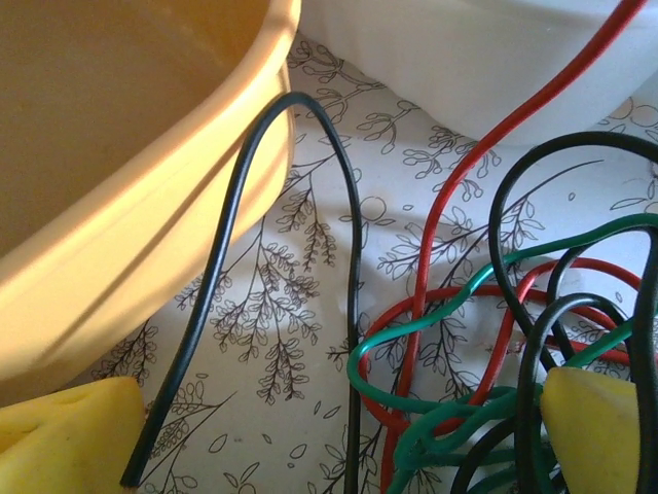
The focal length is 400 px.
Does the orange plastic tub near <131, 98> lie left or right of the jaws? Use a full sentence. From the hand's current position, the orange plastic tub near <131, 98> is to the left.
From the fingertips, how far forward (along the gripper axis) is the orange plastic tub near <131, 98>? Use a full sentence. Along the tool axis, the orange plastic tub near <131, 98> sits beyond the tool tip by 3.9 in.
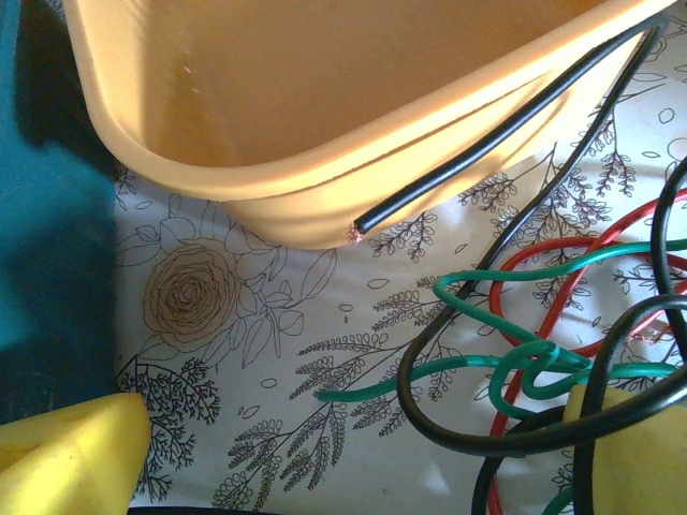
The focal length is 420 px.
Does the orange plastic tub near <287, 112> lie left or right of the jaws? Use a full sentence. From the hand's current position, the orange plastic tub near <287, 112> is to the left.
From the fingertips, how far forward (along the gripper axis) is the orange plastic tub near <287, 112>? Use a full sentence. Along the tool axis, the orange plastic tub near <287, 112> sits beyond the tool tip by 4.3 in.
